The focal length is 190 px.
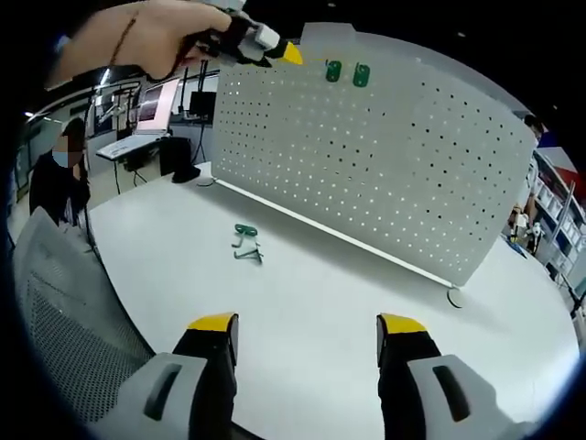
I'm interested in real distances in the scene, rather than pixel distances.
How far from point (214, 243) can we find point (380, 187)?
1.001ft

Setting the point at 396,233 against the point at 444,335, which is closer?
the point at 444,335

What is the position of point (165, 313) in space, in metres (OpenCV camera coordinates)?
(-0.177, 0.112, 0.181)

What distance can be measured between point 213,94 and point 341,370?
3018 mm

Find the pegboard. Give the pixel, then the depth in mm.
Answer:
(395,174), 294 mm

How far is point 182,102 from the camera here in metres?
3.706

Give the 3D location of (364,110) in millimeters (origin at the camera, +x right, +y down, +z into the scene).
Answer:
(101, -190, 270)

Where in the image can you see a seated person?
(59, 179)

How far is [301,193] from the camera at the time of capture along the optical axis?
399 millimetres

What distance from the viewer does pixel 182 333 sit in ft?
0.553

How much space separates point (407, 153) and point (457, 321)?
1.033 ft

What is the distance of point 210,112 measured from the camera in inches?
85.45

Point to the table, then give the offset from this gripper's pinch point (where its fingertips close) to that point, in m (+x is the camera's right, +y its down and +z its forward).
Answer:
(301, 303), offset (-0.014, 0.052, 0.120)

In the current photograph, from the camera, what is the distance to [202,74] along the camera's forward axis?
10.685 feet

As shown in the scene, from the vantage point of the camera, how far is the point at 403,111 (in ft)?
0.792

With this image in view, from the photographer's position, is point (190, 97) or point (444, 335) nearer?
point (444, 335)

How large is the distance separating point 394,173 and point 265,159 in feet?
0.884

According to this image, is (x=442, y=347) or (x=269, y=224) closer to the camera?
(x=442, y=347)

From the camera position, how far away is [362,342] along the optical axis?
0.680 feet

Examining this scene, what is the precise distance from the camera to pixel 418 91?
211mm
